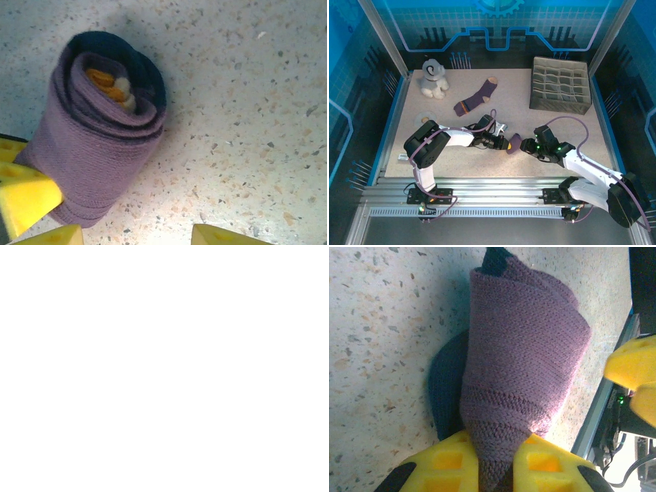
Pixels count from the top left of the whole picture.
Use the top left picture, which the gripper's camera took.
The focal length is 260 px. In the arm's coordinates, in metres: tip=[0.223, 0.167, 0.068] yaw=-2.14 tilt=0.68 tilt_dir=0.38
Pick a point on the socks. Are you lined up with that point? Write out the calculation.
Socks: pixel (100, 142)
Where the gripper would land if lowered vertically: (196, 196)
Offset right in the picture: about -0.023 m
Offset up in the picture: about 0.033 m
Picture right, in the arm's axes = (cos(yaw), sin(yaw)) = (cos(-2.14), sin(-2.14)) = (-0.539, -0.842)
Picture up, in the arm's axes = (-sin(yaw), cos(yaw)) = (0.842, -0.539)
Move = offset right * picture right + offset up * picture up = -0.023 * (-0.539, -0.842) + 0.033 * (0.842, -0.539) = (0.040, 0.002) m
Goal = tip + move = (0.223, 0.167) + (0.040, 0.002) = (0.263, 0.169) m
Length of the move = sqrt(0.040^2 + 0.002^2) = 0.040 m
Lined up (within 0.02 m)? 0.040 >= 0.02, so no
